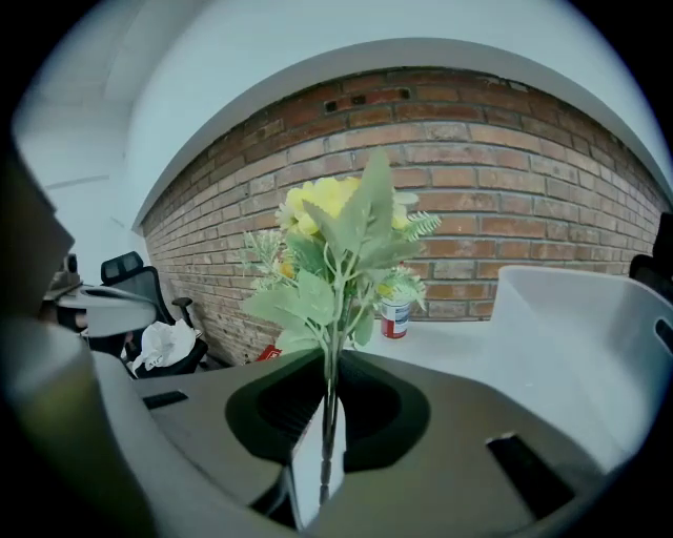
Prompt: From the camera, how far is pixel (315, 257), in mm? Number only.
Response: 104

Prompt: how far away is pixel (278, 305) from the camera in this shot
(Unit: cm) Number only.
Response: 10.2

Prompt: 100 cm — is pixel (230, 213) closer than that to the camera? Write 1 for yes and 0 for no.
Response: 1

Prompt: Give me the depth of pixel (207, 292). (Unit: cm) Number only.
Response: 75.2

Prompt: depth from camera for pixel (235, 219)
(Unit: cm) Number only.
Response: 52.5

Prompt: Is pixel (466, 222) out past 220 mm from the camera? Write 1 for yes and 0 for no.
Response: 1

